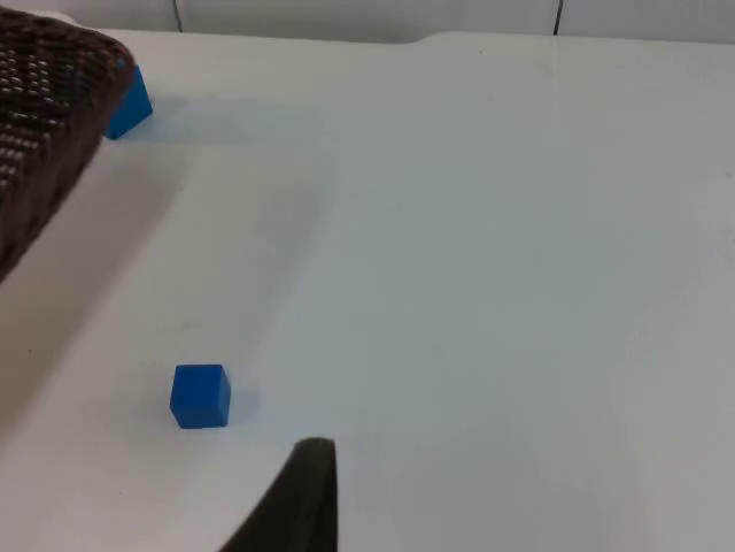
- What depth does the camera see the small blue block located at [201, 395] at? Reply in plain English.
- Roughly 0.423 metres from the viewpoint.
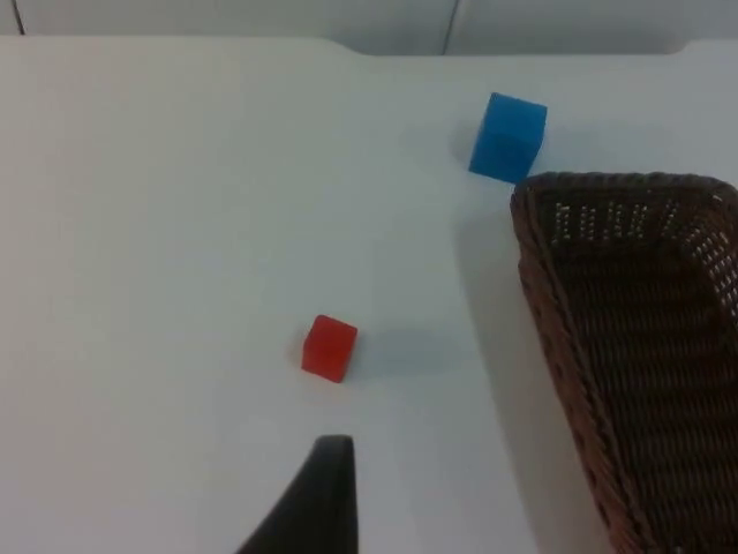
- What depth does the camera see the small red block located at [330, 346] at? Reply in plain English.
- Roughly 0.448 metres from the viewpoint.
